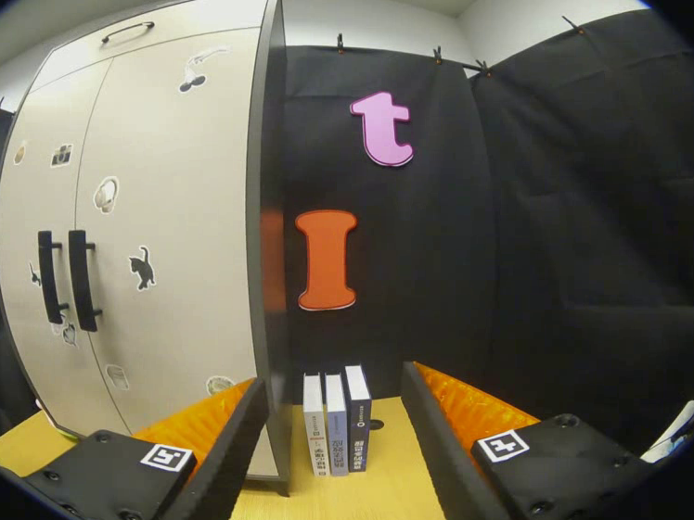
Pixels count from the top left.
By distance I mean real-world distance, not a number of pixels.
Work out how far the spot at column 215, row 432 is from the spot at column 445, row 311. Tell me briefly.
Answer:
About 82.4 cm apart.
How long would a straight line from the cabinet @ column 163, row 214 to the spot at column 213, row 374 be? Tell me briefly.
Answer:
Around 23.1 cm.
Tell me the distance between the camera and the cabinet @ column 163, row 214. Tell me briefly.
Answer:
Somewhere near 28.7 cm.
distance camera the spot at column 215, row 432
Tell me briefly.
Answer:
Approximately 8.6 cm.
Camera distance of the spot at column 445, row 311? Tell me briefly.
Answer:
Depth: 82.8 cm.
